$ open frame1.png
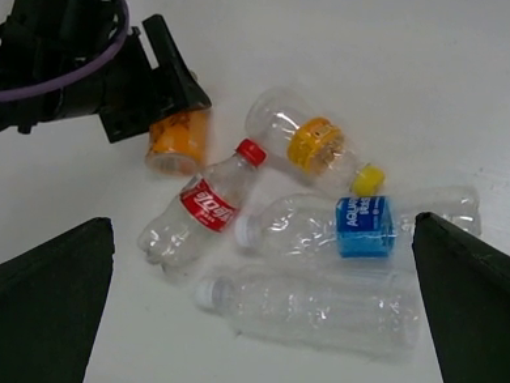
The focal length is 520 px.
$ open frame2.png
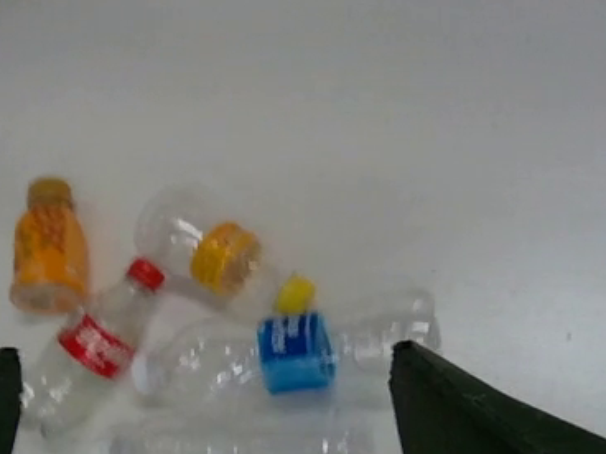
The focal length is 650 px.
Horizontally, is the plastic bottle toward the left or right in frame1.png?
right

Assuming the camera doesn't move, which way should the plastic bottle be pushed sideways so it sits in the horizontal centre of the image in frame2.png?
right

